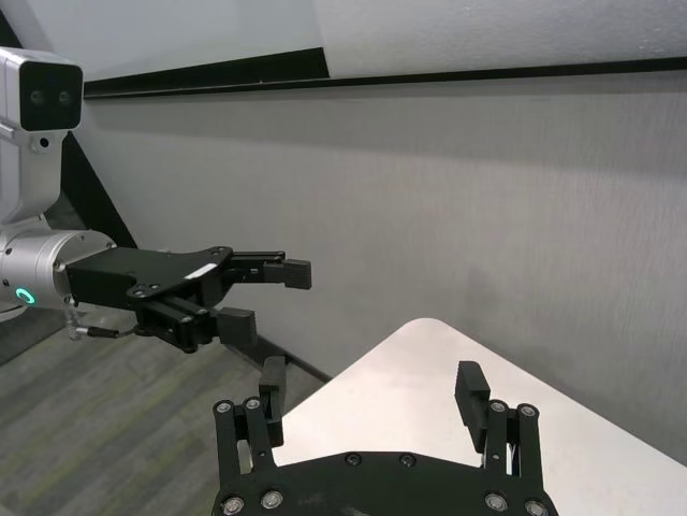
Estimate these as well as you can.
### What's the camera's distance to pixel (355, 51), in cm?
63.9 cm

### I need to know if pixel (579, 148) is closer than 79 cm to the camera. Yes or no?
yes

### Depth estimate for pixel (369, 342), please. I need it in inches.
44.5 in

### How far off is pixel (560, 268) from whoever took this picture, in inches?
24.0 in

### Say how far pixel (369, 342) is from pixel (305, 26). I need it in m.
0.758 m

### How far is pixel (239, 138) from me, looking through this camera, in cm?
101.5 cm

